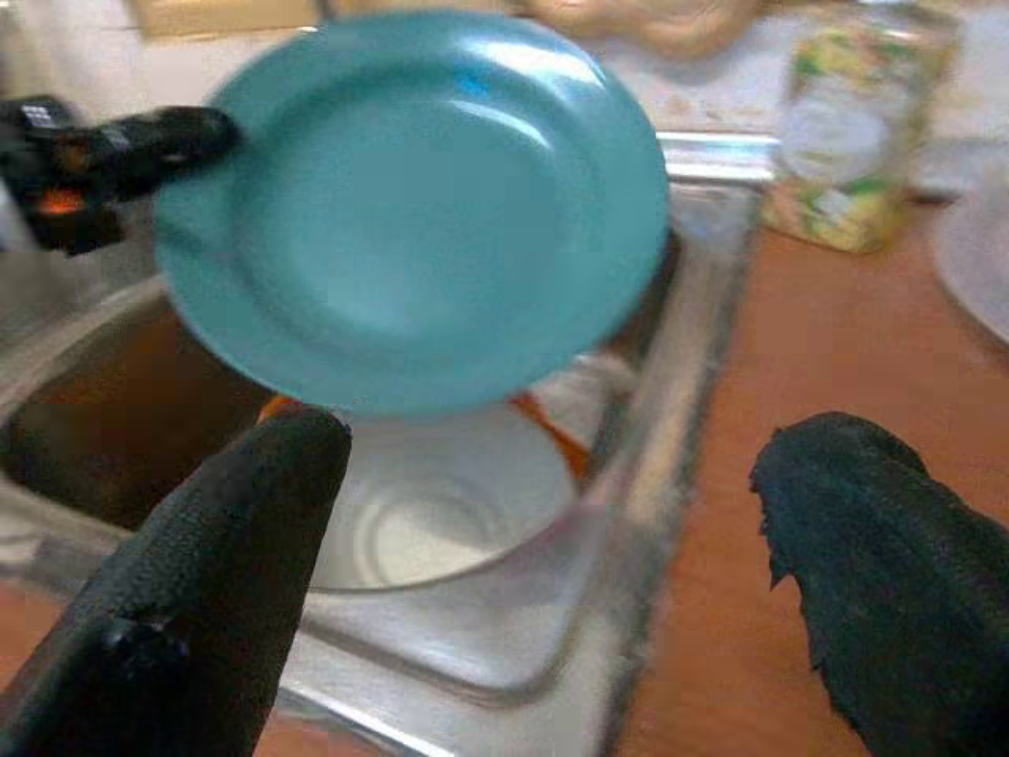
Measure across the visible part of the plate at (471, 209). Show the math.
Physical span: about 22.6 cm
Edge pixels: (155, 226), (669, 199)
Apparent span = sqrt((669 - 155)^2 + (226 - 199)^2) = 515 px
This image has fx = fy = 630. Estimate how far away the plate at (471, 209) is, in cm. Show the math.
Distance from the camera = focal length * physical span / apparent span = 630 * 22.6 / 515 = 27.6 cm
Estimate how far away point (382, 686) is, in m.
0.181
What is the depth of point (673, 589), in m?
0.201
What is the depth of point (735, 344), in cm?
31.0
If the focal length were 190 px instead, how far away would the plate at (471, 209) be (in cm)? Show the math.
Distance from the camera = focal length * physical span / apparent span = 190 * 22.6 / 515 = 8.3 cm
